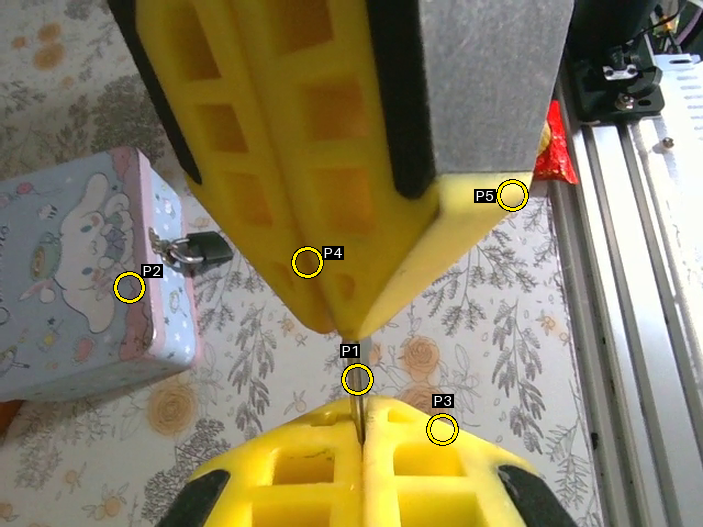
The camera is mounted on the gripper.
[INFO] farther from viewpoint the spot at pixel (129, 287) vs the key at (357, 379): the spot at pixel (129, 287)
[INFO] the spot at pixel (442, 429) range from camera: 75mm
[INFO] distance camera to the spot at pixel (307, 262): 70mm
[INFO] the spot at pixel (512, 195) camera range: 59mm
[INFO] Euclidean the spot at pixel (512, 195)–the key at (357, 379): 43mm
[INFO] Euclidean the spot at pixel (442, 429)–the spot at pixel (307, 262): 38mm
